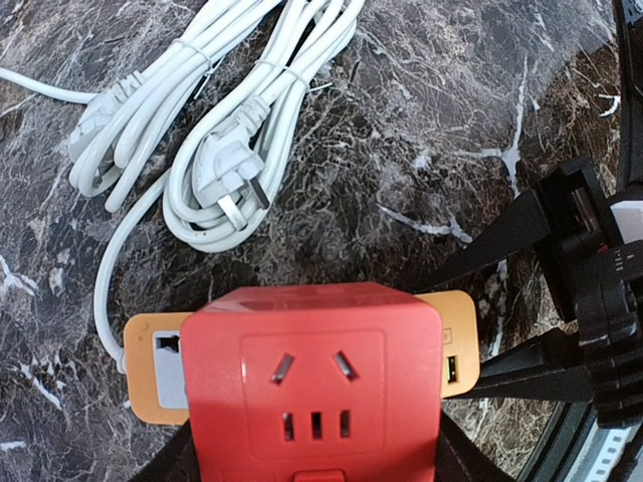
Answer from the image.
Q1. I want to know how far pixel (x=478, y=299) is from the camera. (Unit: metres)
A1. roughly 0.184 m

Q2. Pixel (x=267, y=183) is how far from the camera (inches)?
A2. roughly 5.9 in

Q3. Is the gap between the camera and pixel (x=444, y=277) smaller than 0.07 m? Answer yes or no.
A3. no

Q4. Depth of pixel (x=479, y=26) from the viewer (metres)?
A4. roughly 0.206 m

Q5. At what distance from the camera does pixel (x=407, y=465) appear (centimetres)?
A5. roughly 7.0 cm

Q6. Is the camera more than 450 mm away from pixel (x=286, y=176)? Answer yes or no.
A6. no

